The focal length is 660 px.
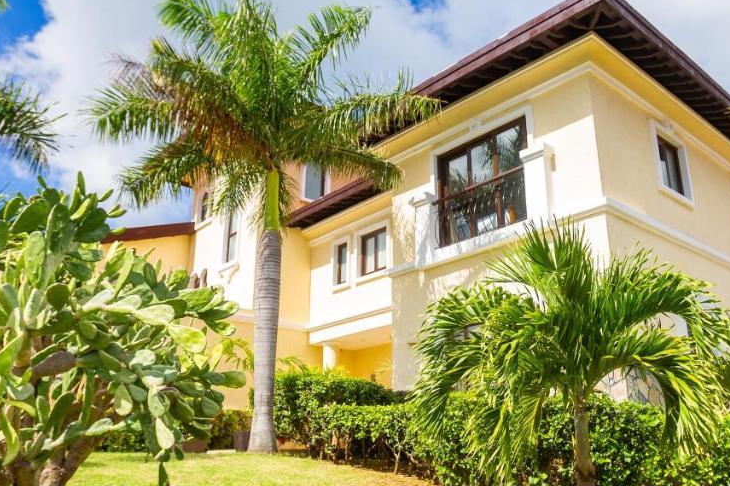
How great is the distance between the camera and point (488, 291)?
536 cm

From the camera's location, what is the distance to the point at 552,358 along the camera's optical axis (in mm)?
4685

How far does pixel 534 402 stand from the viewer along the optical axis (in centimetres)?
479

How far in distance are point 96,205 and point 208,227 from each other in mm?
18905

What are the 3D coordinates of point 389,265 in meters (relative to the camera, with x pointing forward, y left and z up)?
(15.32, -0.61, -0.52)

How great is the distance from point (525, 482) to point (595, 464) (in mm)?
869

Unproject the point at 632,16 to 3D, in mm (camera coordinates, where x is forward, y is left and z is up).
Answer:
(10642, -4490, 3791)

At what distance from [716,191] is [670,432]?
34.5 feet

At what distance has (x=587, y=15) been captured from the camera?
420 inches

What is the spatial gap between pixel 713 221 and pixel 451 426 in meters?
8.50

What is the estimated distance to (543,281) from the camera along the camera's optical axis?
4960 mm

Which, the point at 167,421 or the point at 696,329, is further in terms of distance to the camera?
the point at 696,329

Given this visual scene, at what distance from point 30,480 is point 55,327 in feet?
3.32

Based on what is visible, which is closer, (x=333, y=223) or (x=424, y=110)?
(x=424, y=110)

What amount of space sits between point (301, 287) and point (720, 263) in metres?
11.1

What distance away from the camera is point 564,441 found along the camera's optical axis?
7441 mm

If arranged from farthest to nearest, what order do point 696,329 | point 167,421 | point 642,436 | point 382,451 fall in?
point 382,451 → point 642,436 → point 696,329 → point 167,421

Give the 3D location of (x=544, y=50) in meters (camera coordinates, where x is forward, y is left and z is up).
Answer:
(11.70, -3.28, 3.50)

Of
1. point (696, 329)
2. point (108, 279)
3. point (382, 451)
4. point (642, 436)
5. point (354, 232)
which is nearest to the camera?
point (108, 279)

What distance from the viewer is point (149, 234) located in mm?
22627

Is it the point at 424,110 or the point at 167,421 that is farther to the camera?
the point at 424,110

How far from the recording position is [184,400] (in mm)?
3439

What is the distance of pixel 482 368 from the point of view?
197 inches
